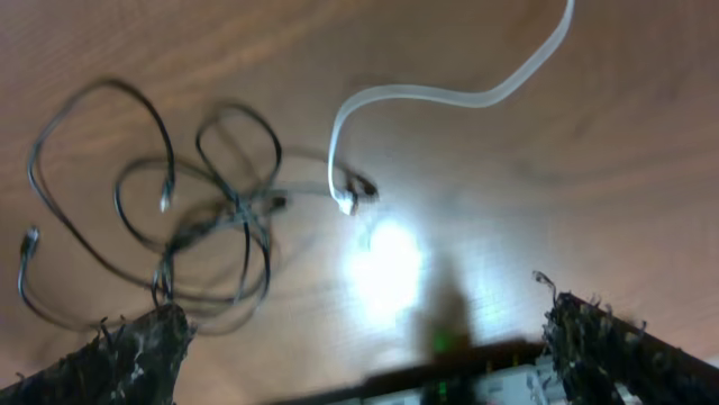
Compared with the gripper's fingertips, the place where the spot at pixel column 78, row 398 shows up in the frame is lower.
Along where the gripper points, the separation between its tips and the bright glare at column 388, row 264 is 10.1 inches.
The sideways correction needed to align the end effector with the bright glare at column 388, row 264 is 1.3 inches right.
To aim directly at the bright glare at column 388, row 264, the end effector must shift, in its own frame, down.
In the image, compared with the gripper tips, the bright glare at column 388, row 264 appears higher.
